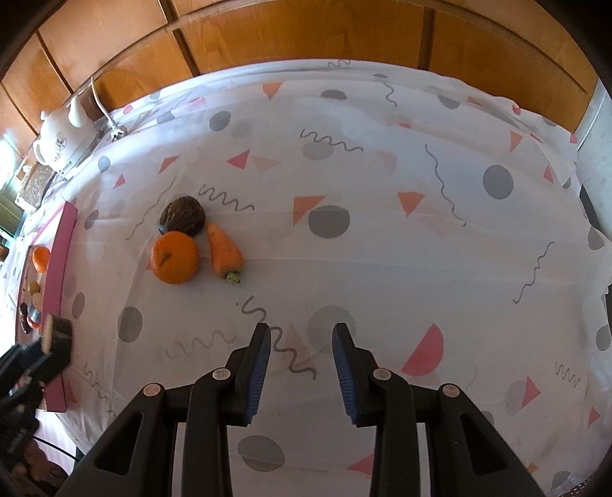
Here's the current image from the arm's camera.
Input: Which object lies further away from the lens, the spot at column 425, row 360 or the spot at column 222, row 121? Use a full sentence.
Output: In terms of distance to the camera, between the spot at column 425, row 360 and the spot at column 222, row 121 the larger belongs to the spot at column 222, row 121.
Input: Which object lies further away from the lens, the spot at column 101, row 234 or the spot at column 464, row 203? Use a full sentence.
Output: In terms of distance to the camera, between the spot at column 101, row 234 and the spot at column 464, row 203 the larger belongs to the spot at column 101, row 234.
Input: Which object lies further away from the lens, the spot at column 415, row 304 or the spot at column 217, row 231? Use a full sentence.
Output: In terms of distance to the camera, between the spot at column 415, row 304 and the spot at column 217, row 231 the larger belongs to the spot at column 217, row 231.
Input: What is the depth value of the spot at column 347, row 267 (metres)? Use a full sentence.
Output: The scene depth at the spot at column 347, row 267 is 0.156 m.
